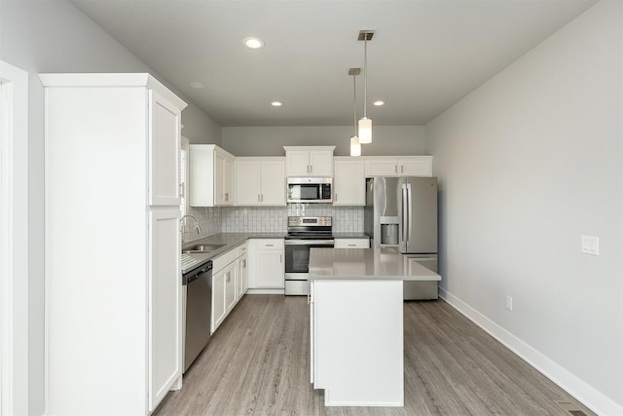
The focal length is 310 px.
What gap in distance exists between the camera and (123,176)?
1.81 m

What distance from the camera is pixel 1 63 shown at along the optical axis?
5.09 ft

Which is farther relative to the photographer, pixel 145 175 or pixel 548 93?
pixel 548 93

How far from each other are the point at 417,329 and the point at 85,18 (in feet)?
12.9

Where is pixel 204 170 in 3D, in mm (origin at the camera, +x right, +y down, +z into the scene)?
(-1328, -473, 3922)

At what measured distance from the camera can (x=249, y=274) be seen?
15.3 feet

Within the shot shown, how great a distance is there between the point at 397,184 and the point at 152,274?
3.39m

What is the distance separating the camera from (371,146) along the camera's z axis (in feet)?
17.3

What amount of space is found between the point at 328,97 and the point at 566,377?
3.43 meters

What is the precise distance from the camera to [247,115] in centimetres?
463

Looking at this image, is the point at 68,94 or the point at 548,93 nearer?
the point at 68,94

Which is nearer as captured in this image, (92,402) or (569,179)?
(92,402)

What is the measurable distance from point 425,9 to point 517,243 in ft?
7.01

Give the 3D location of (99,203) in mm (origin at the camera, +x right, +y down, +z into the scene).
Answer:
(-1216, -28, 1809)

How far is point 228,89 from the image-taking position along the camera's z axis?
140 inches

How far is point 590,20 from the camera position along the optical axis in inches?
82.9

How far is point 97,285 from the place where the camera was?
1.82 metres

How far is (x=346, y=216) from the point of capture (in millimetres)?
5262

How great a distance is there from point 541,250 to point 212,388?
9.16ft

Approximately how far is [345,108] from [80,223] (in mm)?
3365

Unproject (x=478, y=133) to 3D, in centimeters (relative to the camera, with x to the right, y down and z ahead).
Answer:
(189, -84, 357)
